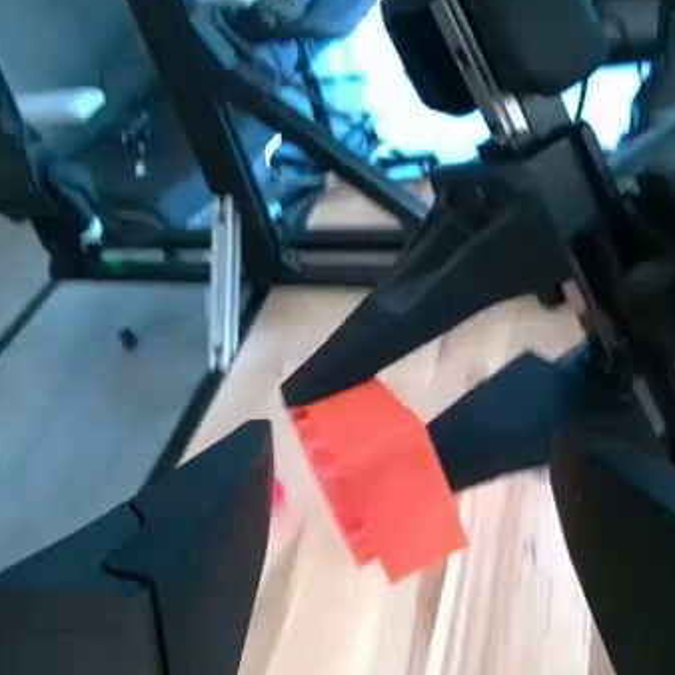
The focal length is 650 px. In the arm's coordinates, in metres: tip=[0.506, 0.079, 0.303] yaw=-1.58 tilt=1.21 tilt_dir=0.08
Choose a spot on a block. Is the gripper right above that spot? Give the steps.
Block: pixel (380, 480)
Going straight down, the gripper lands at: (450, 561)
Error right in the picture ~ -0.011 m
Error up in the picture ~ 0.010 m
Picture right, in the arm's axes = (cos(yaw), sin(yaw)) = (cos(-1.58), sin(-1.58)) = (-0.009, -1.000)
Picture up, in the arm's axes = (-sin(yaw), cos(yaw)) = (1.000, -0.009)
Move = error right * picture right + error up * picture up = -0.011 * (-0.009, -1.000) + 0.010 * (1.000, -0.009) = (0.010, 0.011) m
Goal = tip + move = (0.506, 0.079) + (0.010, 0.011) = (0.516, 0.090) m
Distance to move = sqrt(0.010**2 + 0.011**2) = 0.015 m
Lined up (within 0.02 m)? 0.015 < 0.02, so yes
